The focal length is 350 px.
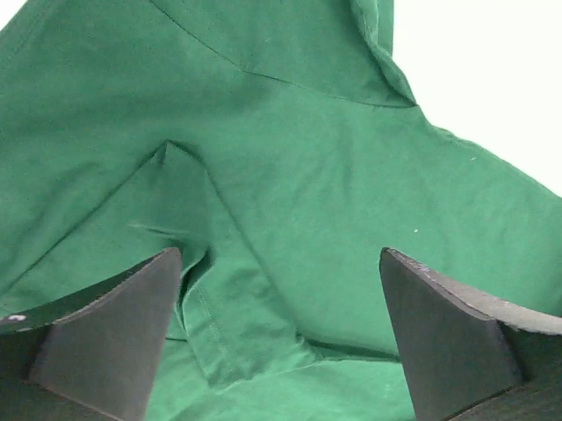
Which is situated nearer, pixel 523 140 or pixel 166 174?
pixel 166 174

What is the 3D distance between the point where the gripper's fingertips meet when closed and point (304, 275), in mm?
140

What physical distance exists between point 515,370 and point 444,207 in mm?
279

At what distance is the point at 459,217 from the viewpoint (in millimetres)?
328

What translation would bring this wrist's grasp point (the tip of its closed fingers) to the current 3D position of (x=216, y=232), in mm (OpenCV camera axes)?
(-44, -6, 89)

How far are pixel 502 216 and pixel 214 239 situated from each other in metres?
0.29

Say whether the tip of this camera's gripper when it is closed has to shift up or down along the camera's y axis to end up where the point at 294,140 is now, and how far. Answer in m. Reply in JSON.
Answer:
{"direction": "up", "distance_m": 0.069}

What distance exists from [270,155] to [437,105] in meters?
0.15

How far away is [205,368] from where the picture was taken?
0.876ft

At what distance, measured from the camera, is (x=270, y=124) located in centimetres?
22.7

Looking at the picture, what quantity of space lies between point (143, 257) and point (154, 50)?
12.5 cm

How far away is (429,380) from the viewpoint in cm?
10.1

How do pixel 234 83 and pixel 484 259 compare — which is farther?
pixel 484 259

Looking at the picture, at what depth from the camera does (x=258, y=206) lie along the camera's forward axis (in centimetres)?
24.7

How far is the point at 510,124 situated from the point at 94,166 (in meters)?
0.35

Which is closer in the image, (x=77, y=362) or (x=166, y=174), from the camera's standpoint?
(x=77, y=362)

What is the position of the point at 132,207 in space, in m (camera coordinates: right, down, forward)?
(-0.093, -0.005, 0.211)

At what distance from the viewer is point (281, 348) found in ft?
0.95

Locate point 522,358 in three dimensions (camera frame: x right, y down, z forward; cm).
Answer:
(4.3, 2.6, 6.2)

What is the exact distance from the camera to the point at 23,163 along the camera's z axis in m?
0.18

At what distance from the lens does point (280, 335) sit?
28.8 centimetres

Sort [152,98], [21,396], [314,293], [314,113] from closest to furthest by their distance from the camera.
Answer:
[21,396], [152,98], [314,113], [314,293]

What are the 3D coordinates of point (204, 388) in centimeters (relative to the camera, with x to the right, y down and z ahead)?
(-6.2, 13.6, 27.0)

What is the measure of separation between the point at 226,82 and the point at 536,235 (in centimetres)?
36.7

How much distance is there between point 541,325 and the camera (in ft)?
0.22

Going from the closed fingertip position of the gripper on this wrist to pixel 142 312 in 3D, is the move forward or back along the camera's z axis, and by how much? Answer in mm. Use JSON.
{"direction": "back", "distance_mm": 40}

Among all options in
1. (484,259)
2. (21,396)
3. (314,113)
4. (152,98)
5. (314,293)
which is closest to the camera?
(21,396)
